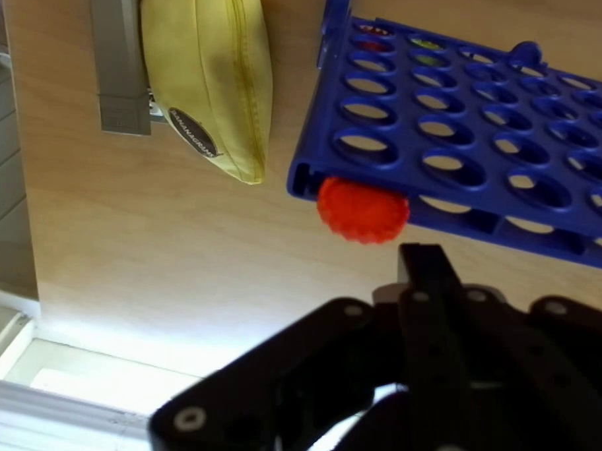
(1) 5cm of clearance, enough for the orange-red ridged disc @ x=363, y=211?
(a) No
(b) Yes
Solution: (b)
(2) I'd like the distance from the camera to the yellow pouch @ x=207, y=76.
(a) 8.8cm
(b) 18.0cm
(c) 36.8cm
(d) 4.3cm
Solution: (c)
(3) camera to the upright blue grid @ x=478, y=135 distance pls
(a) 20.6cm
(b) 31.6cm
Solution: (a)
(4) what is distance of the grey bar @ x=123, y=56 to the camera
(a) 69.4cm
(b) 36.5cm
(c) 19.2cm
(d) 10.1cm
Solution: (b)
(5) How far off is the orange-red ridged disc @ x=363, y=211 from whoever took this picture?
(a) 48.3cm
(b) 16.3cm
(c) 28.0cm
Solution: (b)
